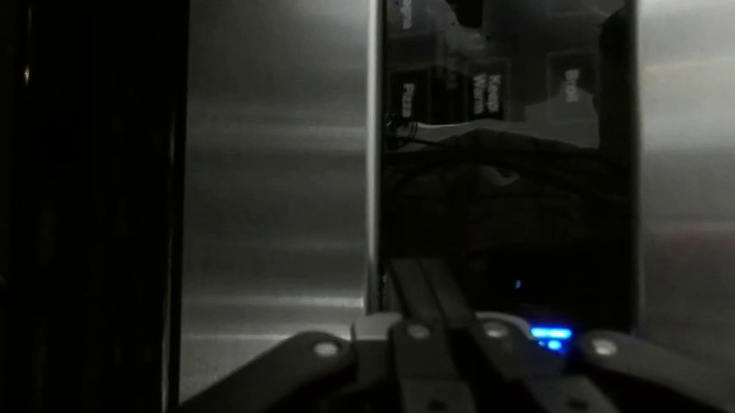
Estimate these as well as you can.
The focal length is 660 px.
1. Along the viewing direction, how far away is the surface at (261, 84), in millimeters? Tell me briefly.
The estimated depth of the surface at (261, 84) from the camera is 201 millimeters.
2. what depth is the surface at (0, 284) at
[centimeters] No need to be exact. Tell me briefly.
The surface at (0, 284) has a depth from the camera of 23 centimeters.
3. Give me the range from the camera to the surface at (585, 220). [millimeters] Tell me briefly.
The camera sees the surface at (585, 220) at a depth of 173 millimeters.
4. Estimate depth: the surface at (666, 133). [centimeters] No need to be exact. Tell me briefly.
The surface at (666, 133) is at a depth of 17 centimeters.
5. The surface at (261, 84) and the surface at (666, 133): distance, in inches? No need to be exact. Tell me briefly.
The surface at (261, 84) and the surface at (666, 133) sit about 4 inches from each other.
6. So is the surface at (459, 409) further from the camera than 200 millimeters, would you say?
Nope.
